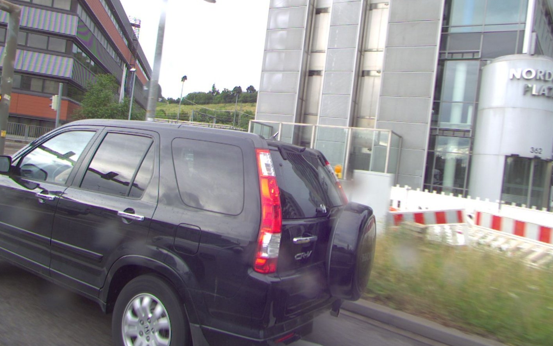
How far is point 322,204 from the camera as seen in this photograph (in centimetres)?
246

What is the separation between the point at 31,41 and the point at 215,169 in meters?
46.3

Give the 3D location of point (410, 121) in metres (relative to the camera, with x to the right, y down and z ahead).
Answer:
(6.25, -2.33, 17.83)

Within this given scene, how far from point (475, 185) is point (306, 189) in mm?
16973

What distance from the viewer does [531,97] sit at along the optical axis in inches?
616

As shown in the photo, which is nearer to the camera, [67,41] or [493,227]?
[493,227]

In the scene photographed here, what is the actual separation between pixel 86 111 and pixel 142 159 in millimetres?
38041

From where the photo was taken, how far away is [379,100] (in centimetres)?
1859

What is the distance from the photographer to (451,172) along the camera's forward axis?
18.5 m

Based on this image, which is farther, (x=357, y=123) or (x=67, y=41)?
(x=67, y=41)

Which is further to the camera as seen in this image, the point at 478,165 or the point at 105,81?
the point at 105,81

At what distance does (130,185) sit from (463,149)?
18.0 m

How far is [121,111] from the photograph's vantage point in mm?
37269

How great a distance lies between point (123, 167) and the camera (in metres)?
3.10

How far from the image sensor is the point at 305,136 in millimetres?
21863

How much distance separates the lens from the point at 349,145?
16.7m

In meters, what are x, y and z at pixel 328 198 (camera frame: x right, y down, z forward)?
(0.34, 0.16, 2.54)

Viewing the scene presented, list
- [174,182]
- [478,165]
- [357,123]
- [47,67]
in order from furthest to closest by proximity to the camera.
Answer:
[47,67], [357,123], [478,165], [174,182]

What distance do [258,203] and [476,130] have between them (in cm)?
1657

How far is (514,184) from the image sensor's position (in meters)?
18.2

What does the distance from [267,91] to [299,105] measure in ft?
6.57

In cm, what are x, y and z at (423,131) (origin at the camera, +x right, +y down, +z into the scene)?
(673, -185, 1763)

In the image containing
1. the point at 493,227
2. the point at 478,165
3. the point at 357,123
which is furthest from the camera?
the point at 357,123
